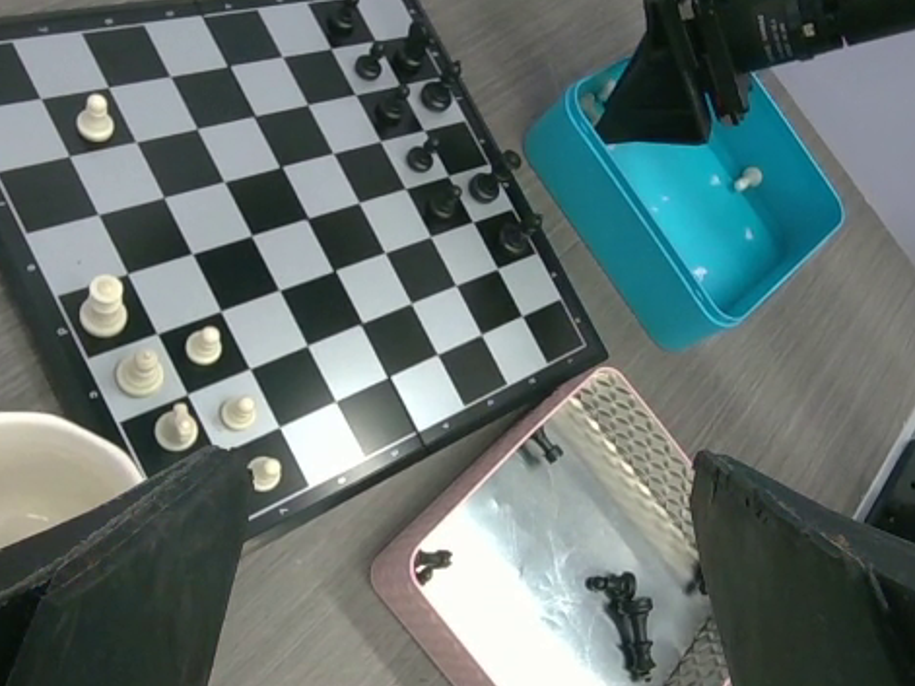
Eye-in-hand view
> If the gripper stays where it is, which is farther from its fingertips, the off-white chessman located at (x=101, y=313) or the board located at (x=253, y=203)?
The board
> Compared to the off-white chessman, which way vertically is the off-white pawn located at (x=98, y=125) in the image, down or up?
Up
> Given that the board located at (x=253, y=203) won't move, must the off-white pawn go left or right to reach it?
Right
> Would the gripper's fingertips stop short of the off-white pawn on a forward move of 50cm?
No
